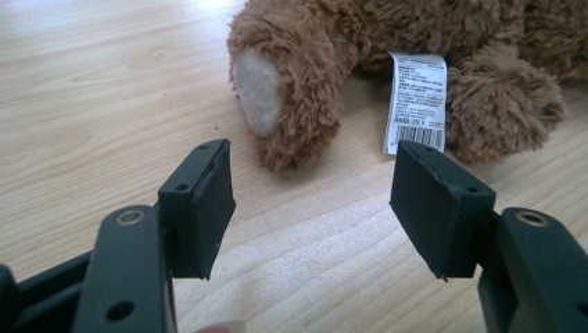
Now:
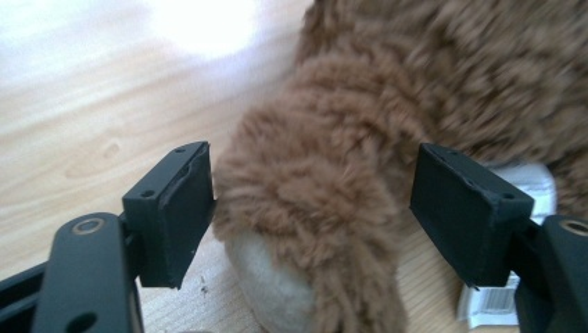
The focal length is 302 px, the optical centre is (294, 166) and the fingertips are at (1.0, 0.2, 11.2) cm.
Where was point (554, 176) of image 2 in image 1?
[447, 64]
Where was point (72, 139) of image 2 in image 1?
[133, 49]
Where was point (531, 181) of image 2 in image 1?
[431, 62]
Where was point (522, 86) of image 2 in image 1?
out of view
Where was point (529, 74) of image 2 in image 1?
out of view
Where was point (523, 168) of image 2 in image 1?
[427, 55]
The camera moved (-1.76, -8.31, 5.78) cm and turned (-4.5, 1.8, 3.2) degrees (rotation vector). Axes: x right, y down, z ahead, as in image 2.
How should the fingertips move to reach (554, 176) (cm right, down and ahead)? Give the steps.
In image 1: (447, 64)
Lens distortion: small
With the camera's turn undone = (447, 64) rotated by (4.5, -1.8, -3.2) degrees = (433, 30)
Parallax in y = 30 − 176 = -146 px
Pixels from centre = 30 − 166 = -136 px
Depth = (focal length × move down − pixels from centre × move ahead) / parallax = (302 × (-8.31) − (-136) × 5.78) / (-146) = (-2509.62 − (-786.08)) / (-146) = -1723.54 / (-146) = 11.8 cm
Right of the camera = (x − centre x) × depth / focal length = (554 − 294) × 11.8 / 302 = 10.2 cm
Down from the camera = (y − centre y) × depth / focal length = (176 − 166) × 11.8 / 302 = 0.4 cm
Offset = (right, down, depth) − fingertips = (10.2, 0.4, 11.8) − (1.0, 0.2, 11.2) = (9.2, 0.2, 0.6) cm
Between the fingers? no
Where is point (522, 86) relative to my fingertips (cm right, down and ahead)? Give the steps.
In image 1: out of view, so can't triangulate
Depth by eye ≈ 11.7 cm
Right of the camera = (x − centre x) × depth / focal length = (522 − 294) × 11.7 / 302 = 8.8 cm
Down from the camera = (y − centre y) × depth / focal length = (86 − 166) × 11.7 / 302 = -3.1 cm
Offset = (right, down, depth) − fingertips = (8.8, -3.1, 11.7) − (1.0, 0.2, 11.2) = (7.8, -3.3, 0.5) cm
Between the fingers? no
